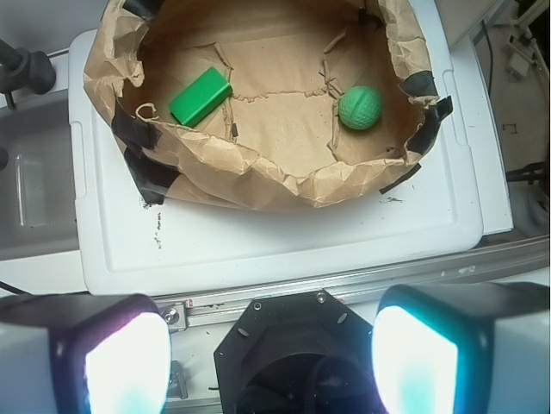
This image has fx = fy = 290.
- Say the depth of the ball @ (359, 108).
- 257 millimeters
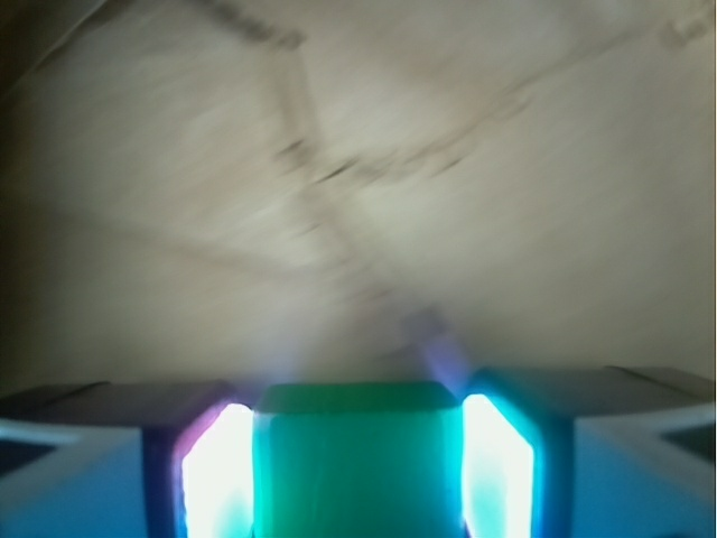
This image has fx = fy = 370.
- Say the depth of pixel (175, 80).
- 79 millimeters
